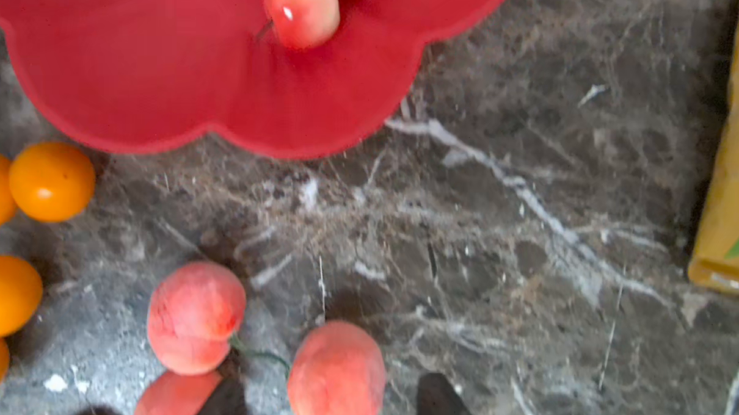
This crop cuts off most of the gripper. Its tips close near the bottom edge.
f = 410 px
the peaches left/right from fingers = left by 5 centimeters
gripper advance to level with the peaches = 6 centimeters
